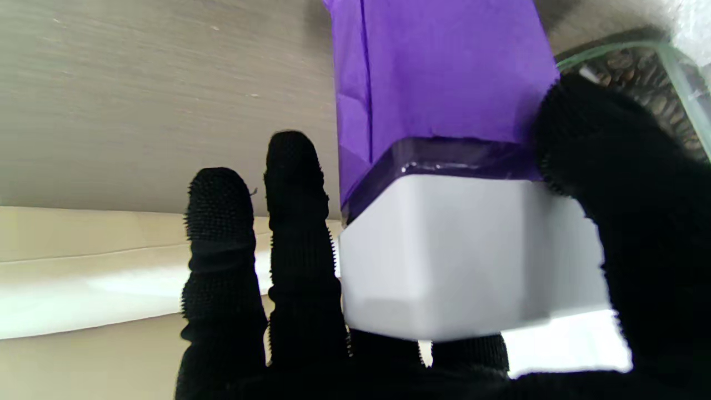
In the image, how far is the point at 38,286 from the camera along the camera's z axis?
304 mm

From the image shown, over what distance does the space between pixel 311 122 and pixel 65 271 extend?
1.078 ft

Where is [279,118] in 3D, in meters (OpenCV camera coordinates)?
(-0.057, -0.054, 0.207)

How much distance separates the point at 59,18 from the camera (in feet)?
0.418

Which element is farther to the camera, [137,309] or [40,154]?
[137,309]

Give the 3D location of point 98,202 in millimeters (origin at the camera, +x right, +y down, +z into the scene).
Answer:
(-276, 5, 314)

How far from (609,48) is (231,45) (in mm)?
202

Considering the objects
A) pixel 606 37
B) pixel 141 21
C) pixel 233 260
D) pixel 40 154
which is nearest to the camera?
pixel 233 260

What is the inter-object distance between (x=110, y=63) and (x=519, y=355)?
0.556m

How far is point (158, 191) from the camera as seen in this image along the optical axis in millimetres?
298

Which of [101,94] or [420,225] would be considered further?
[101,94]

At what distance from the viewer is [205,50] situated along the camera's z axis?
0.492 feet

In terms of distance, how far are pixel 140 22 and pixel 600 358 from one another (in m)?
0.712

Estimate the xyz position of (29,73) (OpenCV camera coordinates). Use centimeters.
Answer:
(-17.1, -6.3, 15.2)

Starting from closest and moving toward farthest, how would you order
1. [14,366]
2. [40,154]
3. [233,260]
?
[233,260] < [40,154] < [14,366]

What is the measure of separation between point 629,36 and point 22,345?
542 mm

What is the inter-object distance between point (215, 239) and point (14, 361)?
1.195ft

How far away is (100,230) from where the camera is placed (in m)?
0.347

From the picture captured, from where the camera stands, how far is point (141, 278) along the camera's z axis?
0.335 metres

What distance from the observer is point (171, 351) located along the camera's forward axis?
1.016 feet

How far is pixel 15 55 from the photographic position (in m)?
0.141

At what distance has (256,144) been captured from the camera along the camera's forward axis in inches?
9.24

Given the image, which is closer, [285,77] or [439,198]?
[439,198]
